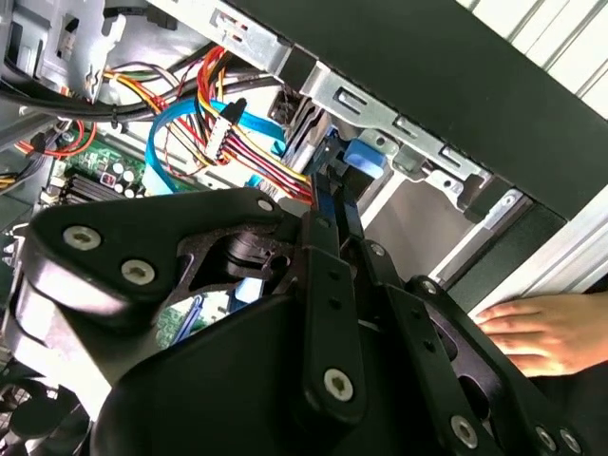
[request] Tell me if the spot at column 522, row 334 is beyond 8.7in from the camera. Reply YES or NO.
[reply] YES.
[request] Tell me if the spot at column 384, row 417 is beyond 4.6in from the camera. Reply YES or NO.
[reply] NO.
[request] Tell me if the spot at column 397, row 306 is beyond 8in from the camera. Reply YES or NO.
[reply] NO.
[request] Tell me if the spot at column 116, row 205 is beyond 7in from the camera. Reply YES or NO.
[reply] NO.
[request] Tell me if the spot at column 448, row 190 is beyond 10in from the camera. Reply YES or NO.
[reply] NO.
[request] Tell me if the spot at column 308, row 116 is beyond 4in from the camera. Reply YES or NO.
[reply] YES.
